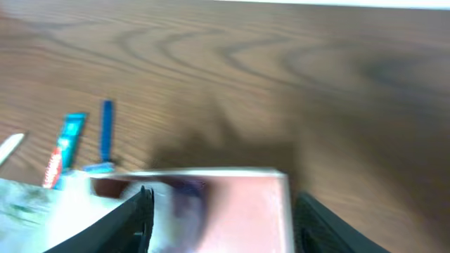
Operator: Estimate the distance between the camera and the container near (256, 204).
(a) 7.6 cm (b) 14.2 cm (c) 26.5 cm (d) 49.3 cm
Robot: (c) 26.5 cm
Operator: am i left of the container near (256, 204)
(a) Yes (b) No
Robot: (a) Yes
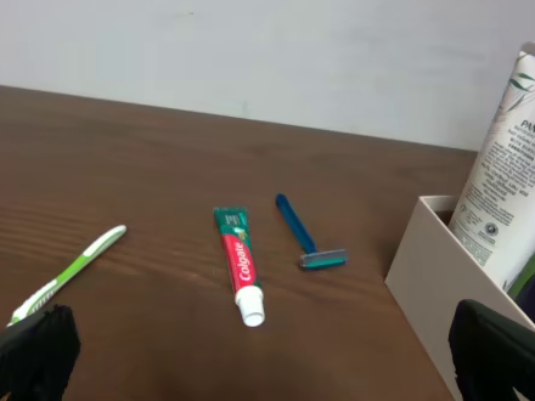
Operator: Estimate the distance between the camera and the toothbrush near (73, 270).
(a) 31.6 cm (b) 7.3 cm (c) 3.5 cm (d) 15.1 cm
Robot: (a) 31.6 cm
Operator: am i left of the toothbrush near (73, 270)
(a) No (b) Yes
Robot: (a) No
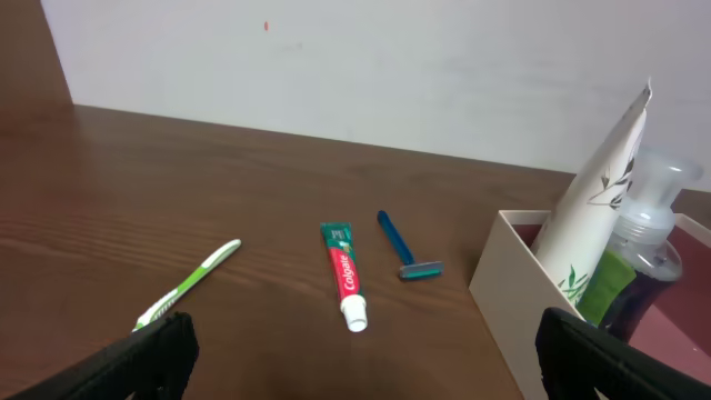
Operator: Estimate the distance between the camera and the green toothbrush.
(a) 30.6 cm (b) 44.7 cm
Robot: (a) 30.6 cm
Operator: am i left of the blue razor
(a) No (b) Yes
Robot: (b) Yes
